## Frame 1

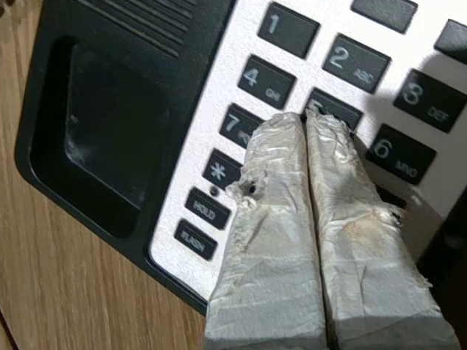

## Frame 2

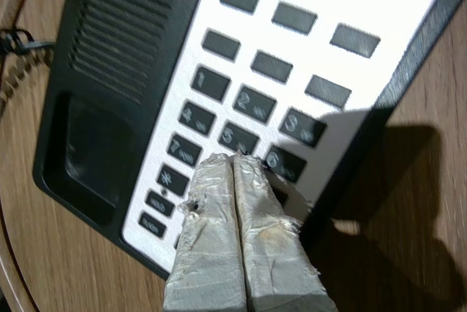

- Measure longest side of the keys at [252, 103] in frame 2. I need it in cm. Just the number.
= 1.4
